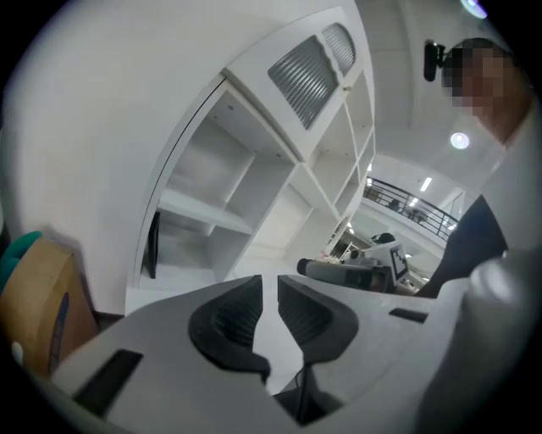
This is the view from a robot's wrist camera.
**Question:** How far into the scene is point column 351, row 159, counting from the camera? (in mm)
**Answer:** Approx. 643 mm

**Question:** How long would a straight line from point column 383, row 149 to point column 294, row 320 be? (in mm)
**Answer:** Approx. 5679 mm

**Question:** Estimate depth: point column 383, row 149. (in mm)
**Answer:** Approx. 3362 mm

